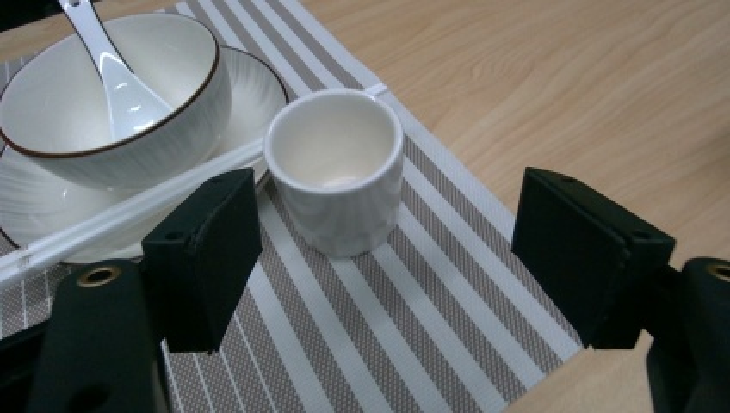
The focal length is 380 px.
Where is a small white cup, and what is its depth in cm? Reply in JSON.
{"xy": [333, 141], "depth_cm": 20.4}
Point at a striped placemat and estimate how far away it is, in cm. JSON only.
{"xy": [417, 327], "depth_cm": 18.8}
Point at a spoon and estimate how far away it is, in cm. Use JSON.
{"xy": [138, 107], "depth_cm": 22.8}
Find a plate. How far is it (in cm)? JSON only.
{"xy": [47, 203], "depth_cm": 22.0}
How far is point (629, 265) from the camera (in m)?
0.07
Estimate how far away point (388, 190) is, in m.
0.17
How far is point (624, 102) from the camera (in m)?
0.26
